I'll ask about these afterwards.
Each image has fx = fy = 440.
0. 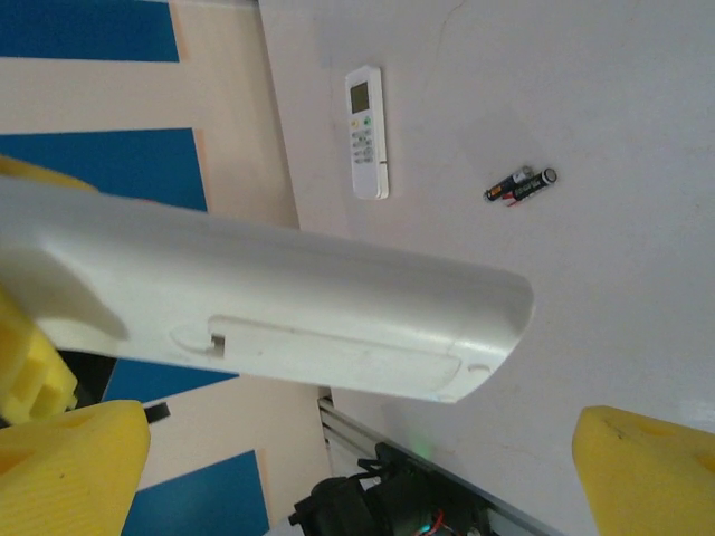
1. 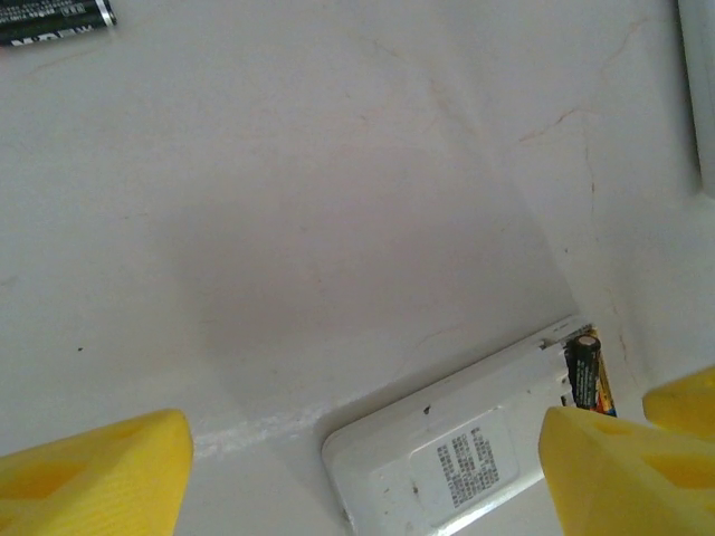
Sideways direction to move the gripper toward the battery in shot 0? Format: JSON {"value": "right"}
